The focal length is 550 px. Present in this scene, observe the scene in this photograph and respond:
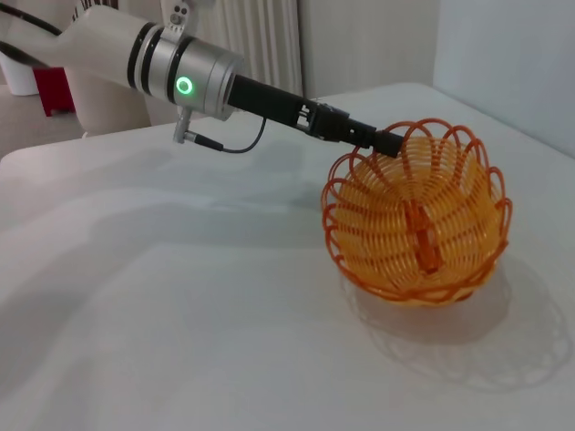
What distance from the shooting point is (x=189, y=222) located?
518mm

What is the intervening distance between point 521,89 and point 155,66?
17.56 inches

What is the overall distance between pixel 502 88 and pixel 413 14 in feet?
2.073

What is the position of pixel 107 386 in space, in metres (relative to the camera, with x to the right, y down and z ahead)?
(-0.113, 0.107, 0.349)

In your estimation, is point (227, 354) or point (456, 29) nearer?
point (227, 354)

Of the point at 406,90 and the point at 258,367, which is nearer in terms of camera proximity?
the point at 258,367

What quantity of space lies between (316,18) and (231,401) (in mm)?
1665

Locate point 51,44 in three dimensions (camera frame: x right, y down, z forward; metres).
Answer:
(-0.172, -0.125, 0.408)

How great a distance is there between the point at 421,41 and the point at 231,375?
3.492ft

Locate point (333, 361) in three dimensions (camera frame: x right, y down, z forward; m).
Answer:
(0.030, 0.093, 0.354)

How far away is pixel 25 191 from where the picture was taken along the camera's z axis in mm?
602

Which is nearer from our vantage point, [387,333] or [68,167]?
[387,333]

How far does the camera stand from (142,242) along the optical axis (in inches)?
19.44

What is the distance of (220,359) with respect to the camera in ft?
1.187

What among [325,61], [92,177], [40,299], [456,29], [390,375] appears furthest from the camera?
[325,61]

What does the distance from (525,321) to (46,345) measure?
1.073ft

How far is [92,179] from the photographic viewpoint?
2.023 ft

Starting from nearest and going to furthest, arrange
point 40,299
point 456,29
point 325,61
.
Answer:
point 40,299
point 456,29
point 325,61

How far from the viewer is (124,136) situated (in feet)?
2.379

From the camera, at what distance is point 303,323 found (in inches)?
15.19

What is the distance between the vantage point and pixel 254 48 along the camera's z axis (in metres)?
1.928

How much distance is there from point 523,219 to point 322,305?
0.209m

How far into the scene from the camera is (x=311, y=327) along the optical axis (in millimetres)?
382
